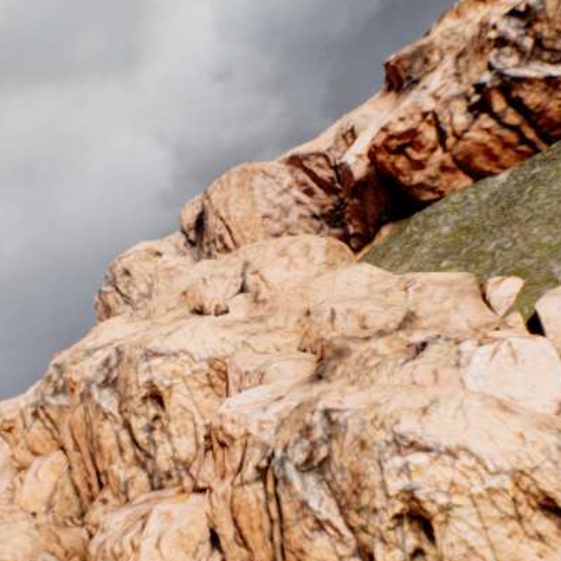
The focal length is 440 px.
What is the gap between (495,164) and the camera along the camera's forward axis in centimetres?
4910

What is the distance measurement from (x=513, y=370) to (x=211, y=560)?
666 inches

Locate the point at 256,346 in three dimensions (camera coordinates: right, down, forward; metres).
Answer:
(-2.33, 5.85, 38.81)

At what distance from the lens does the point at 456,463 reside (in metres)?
16.6

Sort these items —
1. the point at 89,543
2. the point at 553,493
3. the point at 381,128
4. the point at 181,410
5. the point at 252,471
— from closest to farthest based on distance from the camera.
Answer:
the point at 553,493 < the point at 252,471 < the point at 89,543 < the point at 181,410 < the point at 381,128

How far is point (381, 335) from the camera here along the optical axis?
30.6 metres

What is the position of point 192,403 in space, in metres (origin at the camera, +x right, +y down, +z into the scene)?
(-7.57, 10.39, 36.49)

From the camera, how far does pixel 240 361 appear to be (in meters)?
36.7

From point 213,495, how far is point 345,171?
54.6m

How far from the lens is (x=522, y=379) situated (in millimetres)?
21104

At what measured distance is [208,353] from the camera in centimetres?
3790

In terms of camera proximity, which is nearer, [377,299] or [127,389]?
[377,299]

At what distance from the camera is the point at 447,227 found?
47.8 m

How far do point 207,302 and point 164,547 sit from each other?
33579mm

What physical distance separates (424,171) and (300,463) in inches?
1717

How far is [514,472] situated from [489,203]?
34.2m

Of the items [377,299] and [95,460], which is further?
[95,460]

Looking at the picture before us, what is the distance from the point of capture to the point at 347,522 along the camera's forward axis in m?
16.8

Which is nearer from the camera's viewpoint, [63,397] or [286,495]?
[286,495]

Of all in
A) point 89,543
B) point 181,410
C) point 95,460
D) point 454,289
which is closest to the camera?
point 89,543

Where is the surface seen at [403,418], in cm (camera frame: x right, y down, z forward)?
(472, 548, 1794)

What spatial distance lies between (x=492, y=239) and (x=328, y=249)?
1883cm

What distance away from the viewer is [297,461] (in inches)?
747
